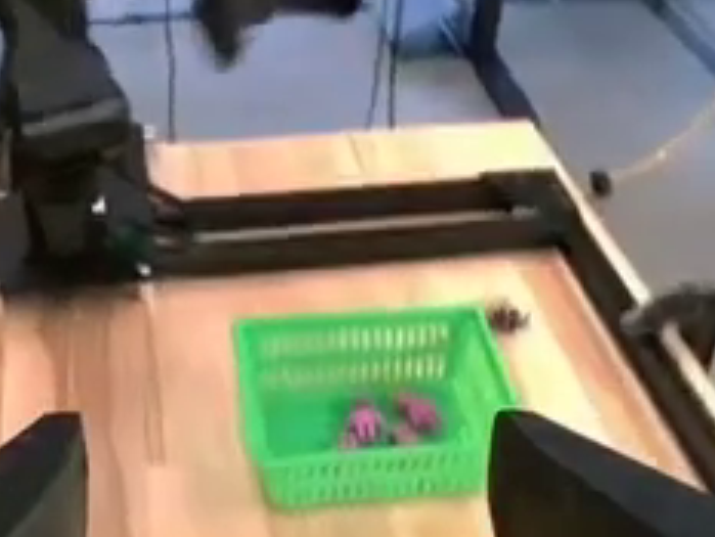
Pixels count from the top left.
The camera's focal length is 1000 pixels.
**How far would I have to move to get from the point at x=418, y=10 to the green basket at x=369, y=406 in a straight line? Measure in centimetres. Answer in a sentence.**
My estimate is 256.3 cm.

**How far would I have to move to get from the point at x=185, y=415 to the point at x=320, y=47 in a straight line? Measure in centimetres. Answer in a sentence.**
My estimate is 236.9 cm.

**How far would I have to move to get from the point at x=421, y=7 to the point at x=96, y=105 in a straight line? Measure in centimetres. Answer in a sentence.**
My estimate is 255.2 cm.

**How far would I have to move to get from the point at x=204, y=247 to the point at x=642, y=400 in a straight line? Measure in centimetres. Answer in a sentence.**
My estimate is 31.4 cm.

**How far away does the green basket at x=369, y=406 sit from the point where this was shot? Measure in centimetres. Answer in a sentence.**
The camera is 63.1 cm from the green basket at x=369, y=406.

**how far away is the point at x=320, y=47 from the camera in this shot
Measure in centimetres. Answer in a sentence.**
It's about 286.5 cm away.

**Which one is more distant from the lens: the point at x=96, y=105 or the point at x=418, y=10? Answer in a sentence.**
The point at x=418, y=10 is further.

